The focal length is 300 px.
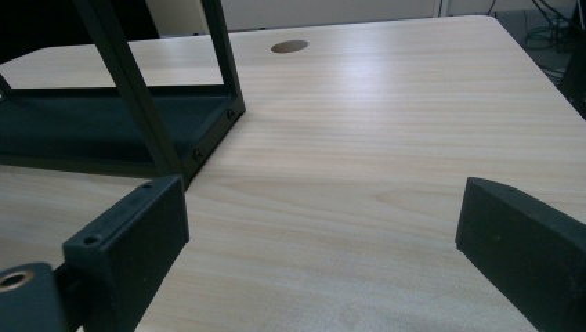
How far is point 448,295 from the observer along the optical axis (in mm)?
72

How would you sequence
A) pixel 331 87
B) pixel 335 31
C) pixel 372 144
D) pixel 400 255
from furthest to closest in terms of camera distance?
1. pixel 335 31
2. pixel 331 87
3. pixel 372 144
4. pixel 400 255

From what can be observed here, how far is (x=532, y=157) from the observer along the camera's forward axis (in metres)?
0.105

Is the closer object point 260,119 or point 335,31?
point 260,119

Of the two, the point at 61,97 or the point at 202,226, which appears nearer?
the point at 202,226

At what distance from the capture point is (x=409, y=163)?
0.110 meters

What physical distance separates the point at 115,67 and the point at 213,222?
0.054 m

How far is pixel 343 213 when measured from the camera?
0.314 ft

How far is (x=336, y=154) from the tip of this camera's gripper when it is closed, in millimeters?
16

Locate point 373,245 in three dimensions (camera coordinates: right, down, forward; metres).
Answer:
(0.023, 0.023, 0.086)

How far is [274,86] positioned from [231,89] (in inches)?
1.47

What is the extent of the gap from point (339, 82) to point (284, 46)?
0.080 metres

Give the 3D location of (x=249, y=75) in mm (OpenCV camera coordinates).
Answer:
(-27, -58, 192)

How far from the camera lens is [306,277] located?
0.265 ft

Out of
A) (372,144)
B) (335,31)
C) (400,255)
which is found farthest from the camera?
(335,31)

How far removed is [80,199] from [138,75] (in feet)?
0.205

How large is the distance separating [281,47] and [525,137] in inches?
6.59

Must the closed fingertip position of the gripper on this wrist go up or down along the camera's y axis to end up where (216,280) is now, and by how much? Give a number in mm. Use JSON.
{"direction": "down", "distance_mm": 25}

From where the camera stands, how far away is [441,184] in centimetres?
10.0

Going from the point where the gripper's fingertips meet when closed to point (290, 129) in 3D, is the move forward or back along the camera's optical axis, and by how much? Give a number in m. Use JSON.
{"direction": "forward", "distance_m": 0.025}

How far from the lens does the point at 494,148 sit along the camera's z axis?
0.110 meters

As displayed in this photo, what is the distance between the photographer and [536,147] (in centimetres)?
10.8

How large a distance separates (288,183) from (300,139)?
28 millimetres

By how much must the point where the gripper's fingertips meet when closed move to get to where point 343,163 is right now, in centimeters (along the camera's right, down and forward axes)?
(1.0, -0.7, 0.2)

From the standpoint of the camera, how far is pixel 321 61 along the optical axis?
0.639ft

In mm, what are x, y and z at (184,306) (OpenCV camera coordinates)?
(-28, 37, 78)
